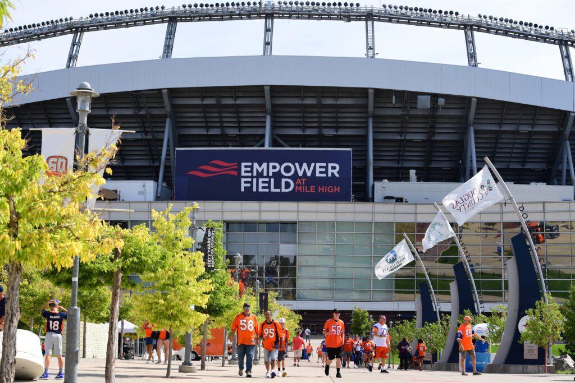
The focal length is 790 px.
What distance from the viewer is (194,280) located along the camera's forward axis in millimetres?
21141

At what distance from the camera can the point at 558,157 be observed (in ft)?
261

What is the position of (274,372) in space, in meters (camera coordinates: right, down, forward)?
(-0.33, 4.56, 19.81)

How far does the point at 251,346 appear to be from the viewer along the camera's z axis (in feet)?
66.2

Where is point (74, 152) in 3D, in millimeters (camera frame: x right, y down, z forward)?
(-3887, -707, 14328)

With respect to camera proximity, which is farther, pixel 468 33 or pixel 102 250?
pixel 468 33

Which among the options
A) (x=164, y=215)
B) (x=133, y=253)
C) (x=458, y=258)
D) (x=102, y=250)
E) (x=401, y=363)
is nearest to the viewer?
(x=102, y=250)

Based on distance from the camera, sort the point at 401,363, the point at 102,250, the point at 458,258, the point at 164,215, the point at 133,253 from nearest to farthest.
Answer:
the point at 102,250 → the point at 133,253 → the point at 164,215 → the point at 401,363 → the point at 458,258

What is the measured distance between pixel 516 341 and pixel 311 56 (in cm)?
5201

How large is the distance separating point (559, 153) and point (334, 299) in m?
28.7

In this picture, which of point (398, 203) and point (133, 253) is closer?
point (133, 253)

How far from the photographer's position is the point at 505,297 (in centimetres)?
6712

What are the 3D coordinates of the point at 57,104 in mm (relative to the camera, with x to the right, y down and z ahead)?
(-22982, -8699, 78500)

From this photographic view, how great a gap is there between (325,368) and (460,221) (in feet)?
31.8

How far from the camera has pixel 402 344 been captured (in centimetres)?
3559

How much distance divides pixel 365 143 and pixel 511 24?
18246mm

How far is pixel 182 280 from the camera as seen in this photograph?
20.4 m

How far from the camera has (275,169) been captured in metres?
70.4

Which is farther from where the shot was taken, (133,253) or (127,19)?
(127,19)

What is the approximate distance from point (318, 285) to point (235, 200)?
34.8 ft

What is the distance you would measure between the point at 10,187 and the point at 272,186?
196 feet

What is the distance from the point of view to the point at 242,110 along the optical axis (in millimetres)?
76688

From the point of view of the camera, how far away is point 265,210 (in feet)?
229
